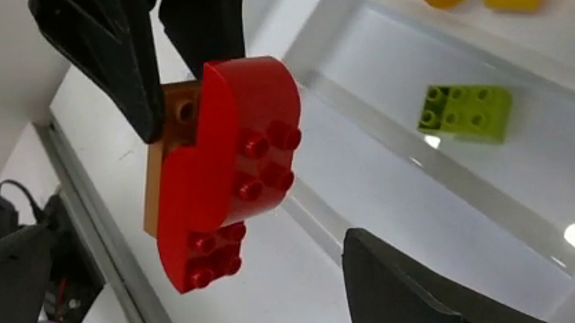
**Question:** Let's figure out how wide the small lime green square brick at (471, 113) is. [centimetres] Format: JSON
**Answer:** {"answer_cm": 3.4}

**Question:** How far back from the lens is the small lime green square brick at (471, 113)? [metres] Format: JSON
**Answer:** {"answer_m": 0.324}

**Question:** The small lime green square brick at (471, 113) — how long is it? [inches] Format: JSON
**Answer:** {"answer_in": 2.0}

